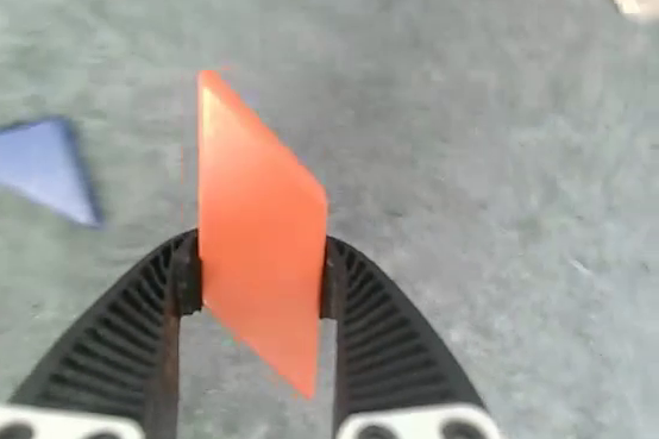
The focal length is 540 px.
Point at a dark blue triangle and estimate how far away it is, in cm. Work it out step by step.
Position in the image: (31, 163)
Edges: (17, 191), (53, 117)
Span in the image = √((53 − 17)² + (191 − 117)²) = 82 px
Physical span ≈ 3.2 cm
Distance = focal length × physical span / span in the image = 540 × 3.2 / 82 = 21.1 cm
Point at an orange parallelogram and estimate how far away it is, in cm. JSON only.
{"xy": [259, 230], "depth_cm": 12.3}
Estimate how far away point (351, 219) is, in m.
0.246
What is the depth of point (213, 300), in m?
0.128
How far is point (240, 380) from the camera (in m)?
0.240
